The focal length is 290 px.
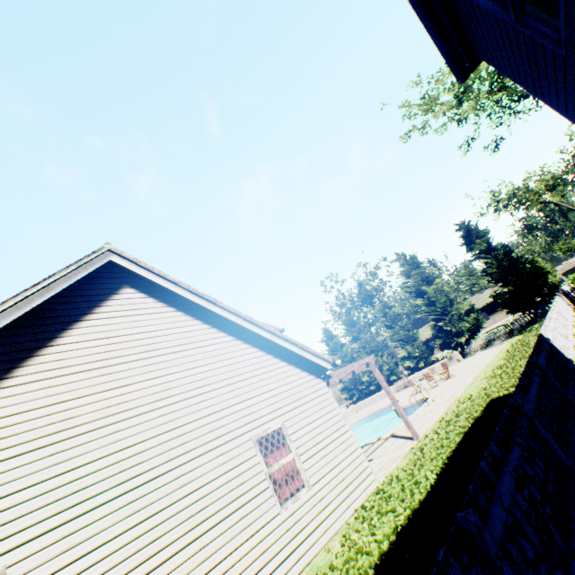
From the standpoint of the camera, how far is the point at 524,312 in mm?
28438

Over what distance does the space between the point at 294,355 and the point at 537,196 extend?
164ft

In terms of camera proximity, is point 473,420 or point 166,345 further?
point 473,420

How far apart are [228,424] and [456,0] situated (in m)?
8.76

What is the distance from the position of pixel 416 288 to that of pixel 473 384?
65.8 feet

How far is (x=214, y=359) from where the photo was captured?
7.21 meters

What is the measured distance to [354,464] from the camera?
25.3 ft

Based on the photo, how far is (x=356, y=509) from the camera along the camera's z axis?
6.86m

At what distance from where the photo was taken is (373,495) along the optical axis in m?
7.18

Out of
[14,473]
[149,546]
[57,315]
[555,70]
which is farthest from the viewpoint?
[57,315]

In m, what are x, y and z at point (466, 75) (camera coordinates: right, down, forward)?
(3.86, -4.55, 6.18)

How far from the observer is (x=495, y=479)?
2701 millimetres

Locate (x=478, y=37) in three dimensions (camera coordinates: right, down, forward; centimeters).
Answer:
(333, -437, 502)

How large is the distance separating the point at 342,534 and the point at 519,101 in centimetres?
2885

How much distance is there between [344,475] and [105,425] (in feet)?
18.7

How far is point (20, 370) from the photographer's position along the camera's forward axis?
4.96 metres

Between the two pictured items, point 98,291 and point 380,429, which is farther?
point 380,429

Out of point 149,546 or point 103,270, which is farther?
point 103,270

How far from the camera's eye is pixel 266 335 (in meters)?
8.14

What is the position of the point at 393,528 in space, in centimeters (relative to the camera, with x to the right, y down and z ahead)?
(173, 395, 471)

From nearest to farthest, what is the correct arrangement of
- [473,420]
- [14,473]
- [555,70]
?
1. [555,70]
2. [14,473]
3. [473,420]

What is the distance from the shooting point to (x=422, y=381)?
29.2 metres

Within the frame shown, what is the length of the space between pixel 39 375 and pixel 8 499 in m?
1.82
